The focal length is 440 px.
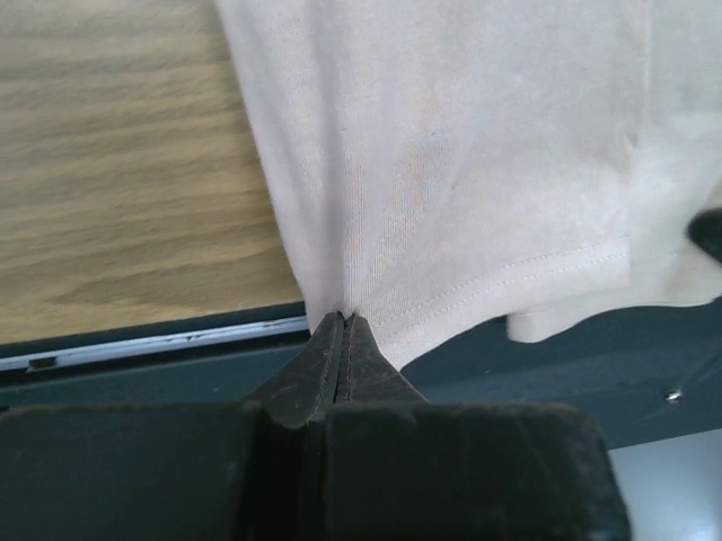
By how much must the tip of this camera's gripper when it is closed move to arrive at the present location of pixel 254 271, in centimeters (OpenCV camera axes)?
(-3.6, -1.8, 2.0)

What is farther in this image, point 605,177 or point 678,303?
point 678,303

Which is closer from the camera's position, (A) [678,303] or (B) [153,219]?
(B) [153,219]

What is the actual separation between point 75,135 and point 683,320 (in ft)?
0.89

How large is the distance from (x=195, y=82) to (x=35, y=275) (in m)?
0.09

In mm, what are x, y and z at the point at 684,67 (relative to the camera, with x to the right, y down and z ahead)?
(108, -71, 147)

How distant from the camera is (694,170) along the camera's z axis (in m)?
0.17

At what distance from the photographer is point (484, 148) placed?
0.15 m

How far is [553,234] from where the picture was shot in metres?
0.17

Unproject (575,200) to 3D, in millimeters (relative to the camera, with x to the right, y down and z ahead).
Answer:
(80, -29, 166)

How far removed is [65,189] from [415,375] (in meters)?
0.16

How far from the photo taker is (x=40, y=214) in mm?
145

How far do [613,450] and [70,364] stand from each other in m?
0.31

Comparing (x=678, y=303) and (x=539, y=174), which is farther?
(x=678, y=303)

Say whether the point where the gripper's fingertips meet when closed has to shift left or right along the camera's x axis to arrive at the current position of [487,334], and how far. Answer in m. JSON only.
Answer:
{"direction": "right", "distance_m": 0.063}

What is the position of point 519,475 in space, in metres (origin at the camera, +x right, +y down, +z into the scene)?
(0.011, 0.014, 0.031)

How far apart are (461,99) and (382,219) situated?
0.151 ft

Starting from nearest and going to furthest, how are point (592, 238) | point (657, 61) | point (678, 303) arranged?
point (657, 61)
point (592, 238)
point (678, 303)

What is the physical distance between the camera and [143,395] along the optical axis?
19.5 centimetres

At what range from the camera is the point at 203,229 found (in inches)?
6.16

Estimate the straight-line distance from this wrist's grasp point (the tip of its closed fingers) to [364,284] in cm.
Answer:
1.7

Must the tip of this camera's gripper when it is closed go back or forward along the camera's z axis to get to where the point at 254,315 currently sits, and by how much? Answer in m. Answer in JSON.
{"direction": "forward", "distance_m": 0.031}

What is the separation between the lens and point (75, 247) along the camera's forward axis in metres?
0.15

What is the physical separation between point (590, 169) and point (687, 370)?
0.508ft

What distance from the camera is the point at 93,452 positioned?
1.27 inches

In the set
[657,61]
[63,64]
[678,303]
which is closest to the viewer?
[63,64]

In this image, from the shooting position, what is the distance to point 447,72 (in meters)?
0.14
